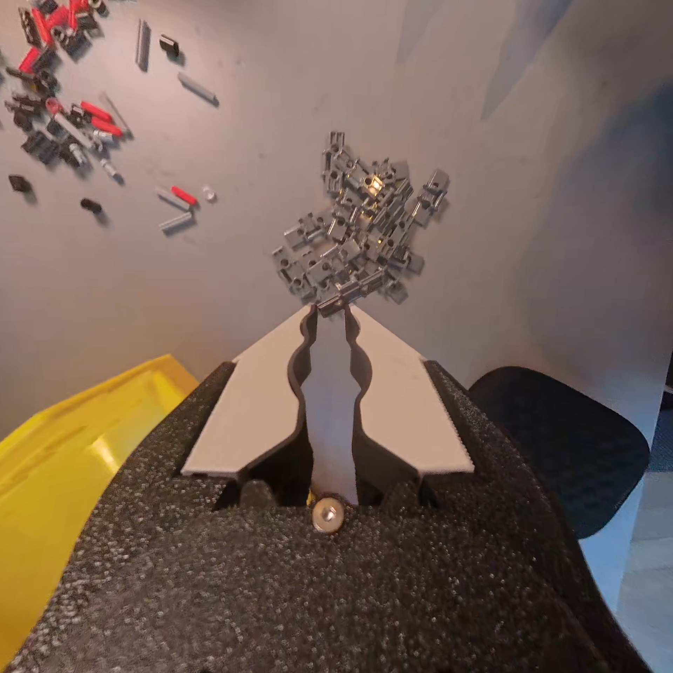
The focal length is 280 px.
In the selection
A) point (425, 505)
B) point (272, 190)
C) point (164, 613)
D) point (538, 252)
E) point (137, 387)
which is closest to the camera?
point (164, 613)

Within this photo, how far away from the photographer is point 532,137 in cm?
20.5

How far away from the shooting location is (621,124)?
0.209 metres

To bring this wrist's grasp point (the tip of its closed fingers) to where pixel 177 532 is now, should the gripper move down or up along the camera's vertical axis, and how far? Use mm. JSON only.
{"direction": "down", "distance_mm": 51}

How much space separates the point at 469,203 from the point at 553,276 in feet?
0.303

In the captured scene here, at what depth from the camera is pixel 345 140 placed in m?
0.195

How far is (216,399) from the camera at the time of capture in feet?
0.267

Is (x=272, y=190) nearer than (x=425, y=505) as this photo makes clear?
No

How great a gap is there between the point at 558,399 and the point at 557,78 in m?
0.236

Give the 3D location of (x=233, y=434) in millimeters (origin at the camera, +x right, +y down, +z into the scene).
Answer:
(-26, 25, 71)

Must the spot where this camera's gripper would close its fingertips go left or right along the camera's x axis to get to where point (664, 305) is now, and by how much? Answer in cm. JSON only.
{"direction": "right", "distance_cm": 28.0}

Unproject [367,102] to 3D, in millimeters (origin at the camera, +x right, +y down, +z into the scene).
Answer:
(21, -158, 191)

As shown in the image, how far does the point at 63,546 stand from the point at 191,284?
0.786 ft

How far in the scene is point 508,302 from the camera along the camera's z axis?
22.9 centimetres

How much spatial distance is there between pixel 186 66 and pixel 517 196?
0.242m

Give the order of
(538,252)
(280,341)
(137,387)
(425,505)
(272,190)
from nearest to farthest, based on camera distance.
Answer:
(425,505) → (280,341) → (137,387) → (272,190) → (538,252)

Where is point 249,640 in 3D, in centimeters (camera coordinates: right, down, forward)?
(-1.2, 4.2, 3.9)

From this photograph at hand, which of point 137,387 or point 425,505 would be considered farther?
point 137,387

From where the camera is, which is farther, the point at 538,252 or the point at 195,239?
the point at 538,252

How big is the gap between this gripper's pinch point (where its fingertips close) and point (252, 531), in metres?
0.115

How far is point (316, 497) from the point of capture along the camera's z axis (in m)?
0.244

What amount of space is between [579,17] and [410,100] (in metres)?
0.128

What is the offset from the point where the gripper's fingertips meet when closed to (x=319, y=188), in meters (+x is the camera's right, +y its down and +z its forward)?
(-0.012, -0.090, 0.047)

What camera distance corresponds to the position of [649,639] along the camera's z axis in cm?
132.2

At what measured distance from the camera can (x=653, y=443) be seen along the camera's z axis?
34.5 cm

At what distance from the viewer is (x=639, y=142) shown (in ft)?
0.698
